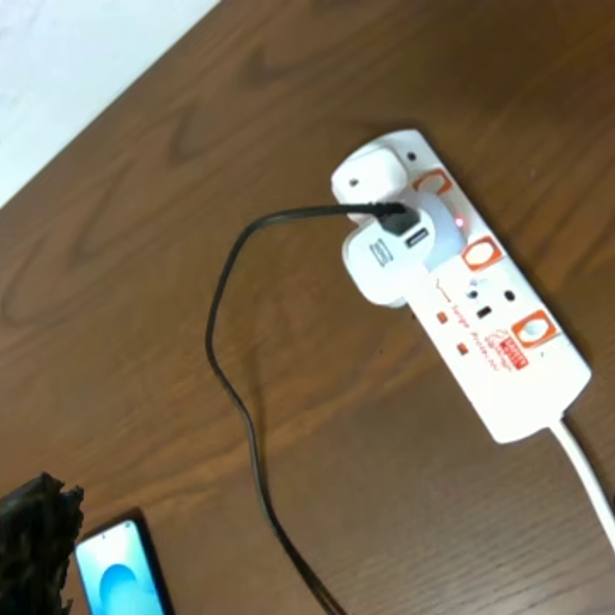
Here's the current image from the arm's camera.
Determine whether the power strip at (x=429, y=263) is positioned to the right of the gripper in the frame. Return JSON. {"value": true}
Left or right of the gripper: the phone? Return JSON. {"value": "left"}
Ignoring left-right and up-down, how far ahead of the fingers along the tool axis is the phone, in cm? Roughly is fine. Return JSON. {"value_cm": 24}
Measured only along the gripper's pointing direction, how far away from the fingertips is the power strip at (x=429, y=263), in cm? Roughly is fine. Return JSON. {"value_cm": 23}
